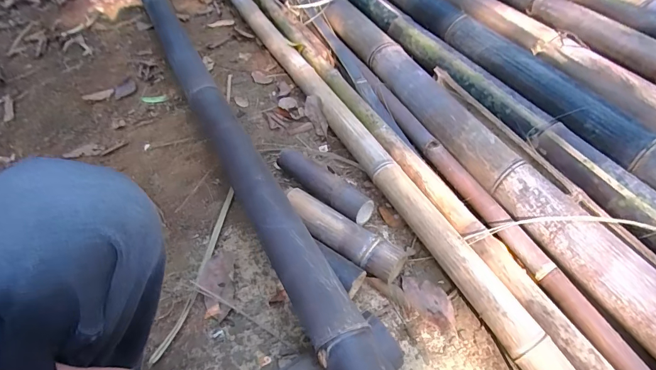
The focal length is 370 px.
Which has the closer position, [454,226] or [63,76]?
[454,226]

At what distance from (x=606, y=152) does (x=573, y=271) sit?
272mm

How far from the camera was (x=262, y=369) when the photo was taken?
575 millimetres

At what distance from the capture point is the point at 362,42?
1041 millimetres

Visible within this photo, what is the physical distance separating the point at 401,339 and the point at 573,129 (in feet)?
1.82

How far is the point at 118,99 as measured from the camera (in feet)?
3.33

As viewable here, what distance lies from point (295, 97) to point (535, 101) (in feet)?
1.92

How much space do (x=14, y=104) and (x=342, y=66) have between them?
2.933 feet

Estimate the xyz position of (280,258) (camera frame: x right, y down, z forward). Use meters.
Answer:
(-0.070, 0.107, 0.541)

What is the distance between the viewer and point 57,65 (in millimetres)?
1136

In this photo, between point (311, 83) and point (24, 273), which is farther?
point (311, 83)

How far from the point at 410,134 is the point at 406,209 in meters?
0.27

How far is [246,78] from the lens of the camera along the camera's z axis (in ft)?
3.56

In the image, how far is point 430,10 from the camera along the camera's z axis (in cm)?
113.1

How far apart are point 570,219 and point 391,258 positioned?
0.30 meters

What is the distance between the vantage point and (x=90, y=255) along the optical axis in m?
0.25

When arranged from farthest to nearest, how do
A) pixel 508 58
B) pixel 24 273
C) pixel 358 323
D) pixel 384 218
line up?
pixel 508 58, pixel 384 218, pixel 358 323, pixel 24 273

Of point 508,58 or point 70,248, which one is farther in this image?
point 508,58

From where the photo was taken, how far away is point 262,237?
573mm

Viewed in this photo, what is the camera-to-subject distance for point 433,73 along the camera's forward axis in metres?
0.98

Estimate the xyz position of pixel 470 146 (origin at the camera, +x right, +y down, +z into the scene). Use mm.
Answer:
(294, -78, 759)

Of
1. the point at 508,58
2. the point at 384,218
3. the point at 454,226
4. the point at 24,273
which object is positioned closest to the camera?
the point at 24,273

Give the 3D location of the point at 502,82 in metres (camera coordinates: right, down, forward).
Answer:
(0.426, -0.248, 0.896)
